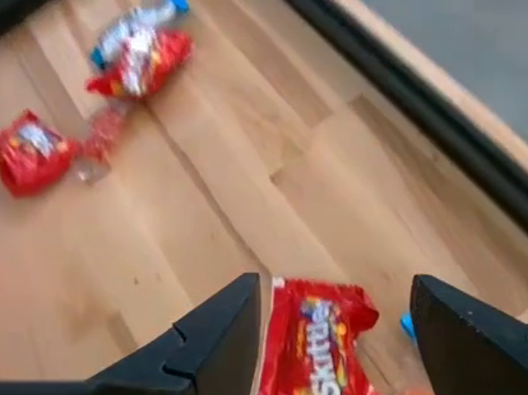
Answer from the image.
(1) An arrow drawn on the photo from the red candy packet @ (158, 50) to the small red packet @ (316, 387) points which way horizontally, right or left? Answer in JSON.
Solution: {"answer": "right"}
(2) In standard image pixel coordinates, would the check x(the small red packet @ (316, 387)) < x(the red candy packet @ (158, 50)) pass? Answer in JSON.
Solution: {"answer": "no"}
